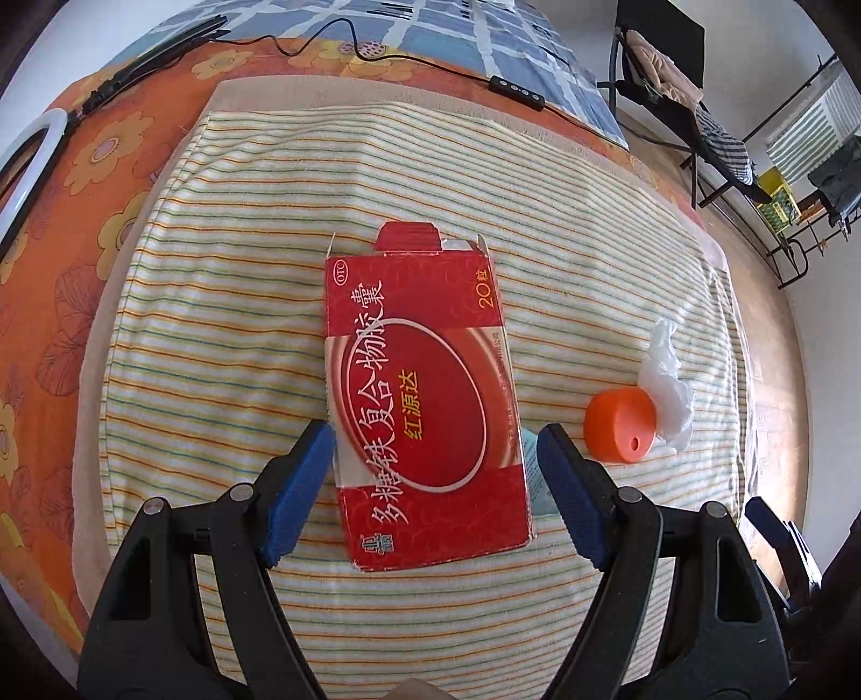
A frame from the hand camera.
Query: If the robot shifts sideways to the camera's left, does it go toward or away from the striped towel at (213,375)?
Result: Toward
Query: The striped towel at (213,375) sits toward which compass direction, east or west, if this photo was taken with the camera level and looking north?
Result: West
